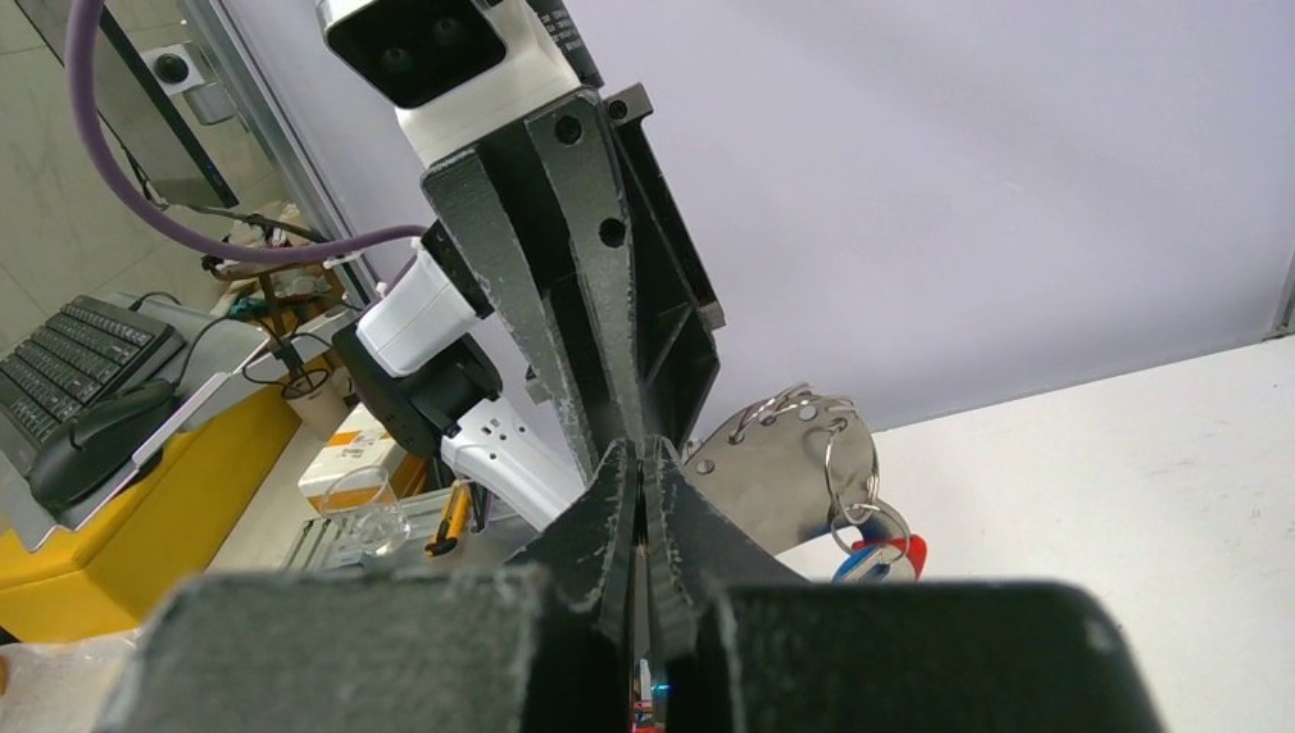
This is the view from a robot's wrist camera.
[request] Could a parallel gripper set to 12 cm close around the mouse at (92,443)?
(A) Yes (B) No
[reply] (A)
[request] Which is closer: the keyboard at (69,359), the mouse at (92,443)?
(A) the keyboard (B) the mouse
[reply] (B)
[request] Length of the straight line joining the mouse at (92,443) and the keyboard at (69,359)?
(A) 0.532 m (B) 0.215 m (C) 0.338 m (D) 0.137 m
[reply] (B)
